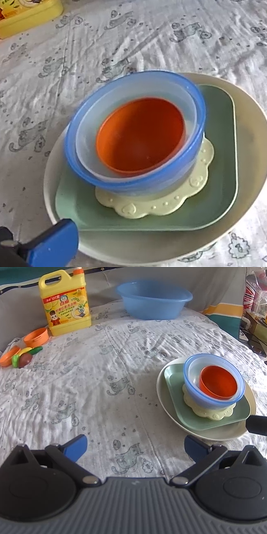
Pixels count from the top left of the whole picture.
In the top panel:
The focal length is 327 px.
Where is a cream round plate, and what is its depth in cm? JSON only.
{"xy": [250, 137], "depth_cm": 24.3}
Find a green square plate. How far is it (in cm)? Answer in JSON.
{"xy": [220, 194], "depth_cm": 22.0}
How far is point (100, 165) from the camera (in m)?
0.221
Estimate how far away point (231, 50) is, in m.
0.352
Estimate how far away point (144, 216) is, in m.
0.229
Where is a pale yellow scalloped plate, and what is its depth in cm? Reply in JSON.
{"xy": [152, 205], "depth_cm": 22.8}
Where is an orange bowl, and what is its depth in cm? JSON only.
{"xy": [141, 137], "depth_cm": 24.2}
